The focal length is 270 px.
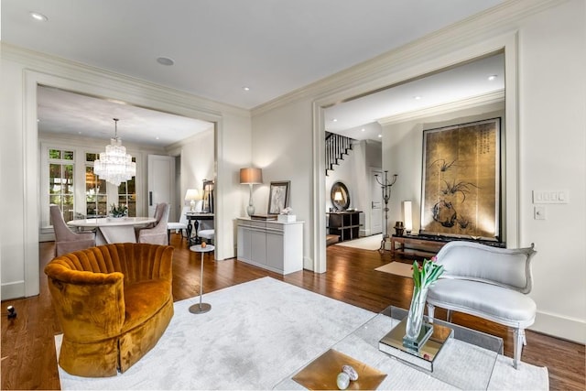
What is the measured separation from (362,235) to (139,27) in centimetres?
733

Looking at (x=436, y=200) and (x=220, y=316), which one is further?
(x=436, y=200)

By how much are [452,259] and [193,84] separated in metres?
4.26

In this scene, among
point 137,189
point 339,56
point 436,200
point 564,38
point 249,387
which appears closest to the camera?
point 249,387

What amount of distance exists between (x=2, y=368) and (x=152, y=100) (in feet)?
11.8

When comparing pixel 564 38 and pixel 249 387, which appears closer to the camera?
pixel 249 387

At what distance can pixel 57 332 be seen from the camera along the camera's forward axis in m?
2.39

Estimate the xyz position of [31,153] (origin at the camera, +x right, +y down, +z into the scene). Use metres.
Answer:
(-3.20, -0.51, 3.26)

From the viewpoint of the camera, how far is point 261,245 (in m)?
4.61

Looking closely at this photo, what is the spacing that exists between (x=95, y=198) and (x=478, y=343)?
957cm

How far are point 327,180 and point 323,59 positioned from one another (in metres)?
4.85

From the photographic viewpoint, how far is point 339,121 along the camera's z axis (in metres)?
6.27

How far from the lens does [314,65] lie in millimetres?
3654

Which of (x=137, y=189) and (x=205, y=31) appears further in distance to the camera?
(x=137, y=189)

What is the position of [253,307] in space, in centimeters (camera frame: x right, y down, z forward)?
(-43, 121, 289)

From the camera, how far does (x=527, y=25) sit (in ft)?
7.98

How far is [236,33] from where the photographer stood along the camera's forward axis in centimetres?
291

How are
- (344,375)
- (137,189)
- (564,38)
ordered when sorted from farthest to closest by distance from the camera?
1. (137,189)
2. (564,38)
3. (344,375)

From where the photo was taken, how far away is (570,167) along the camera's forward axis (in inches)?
88.2

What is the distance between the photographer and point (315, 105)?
4.27 m

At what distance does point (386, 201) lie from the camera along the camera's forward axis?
6113 mm

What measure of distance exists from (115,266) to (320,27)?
10.3 feet

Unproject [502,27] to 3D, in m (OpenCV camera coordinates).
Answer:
(2.01, -1.61, 2.56)
